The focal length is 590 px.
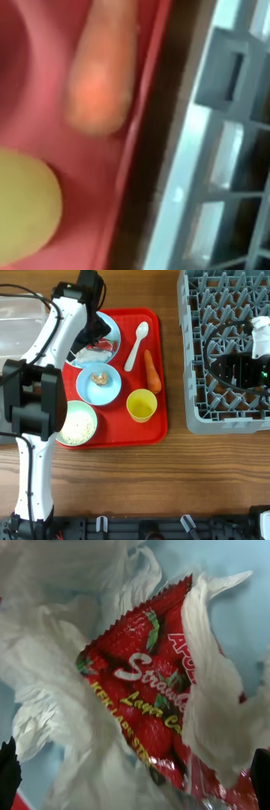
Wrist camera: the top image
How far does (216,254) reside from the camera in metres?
0.253

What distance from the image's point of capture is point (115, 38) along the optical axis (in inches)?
12.40

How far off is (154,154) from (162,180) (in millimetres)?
16

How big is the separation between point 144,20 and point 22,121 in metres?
0.096

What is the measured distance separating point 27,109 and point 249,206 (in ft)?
0.499

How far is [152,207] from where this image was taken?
32.5cm

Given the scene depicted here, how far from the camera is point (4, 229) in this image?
296mm

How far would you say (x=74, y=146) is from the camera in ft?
1.150

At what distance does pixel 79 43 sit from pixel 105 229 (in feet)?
0.322

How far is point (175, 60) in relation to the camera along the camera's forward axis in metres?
0.326

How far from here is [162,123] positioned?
32.6cm

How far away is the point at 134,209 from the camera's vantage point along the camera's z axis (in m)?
0.329

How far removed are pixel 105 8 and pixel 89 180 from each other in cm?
9.6

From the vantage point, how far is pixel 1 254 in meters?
0.300

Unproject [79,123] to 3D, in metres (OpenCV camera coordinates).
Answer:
(-0.026, -0.007, 0.313)

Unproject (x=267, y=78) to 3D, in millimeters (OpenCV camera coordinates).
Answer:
(61, -26, 264)

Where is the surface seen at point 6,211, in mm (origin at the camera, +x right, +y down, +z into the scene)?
(-57, 34, 298)

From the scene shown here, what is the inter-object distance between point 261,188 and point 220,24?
0.350ft
